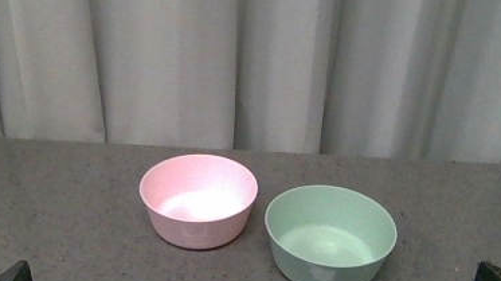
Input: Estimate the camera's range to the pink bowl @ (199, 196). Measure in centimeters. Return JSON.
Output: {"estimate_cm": 60}
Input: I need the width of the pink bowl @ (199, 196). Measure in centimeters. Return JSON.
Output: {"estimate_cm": 11}
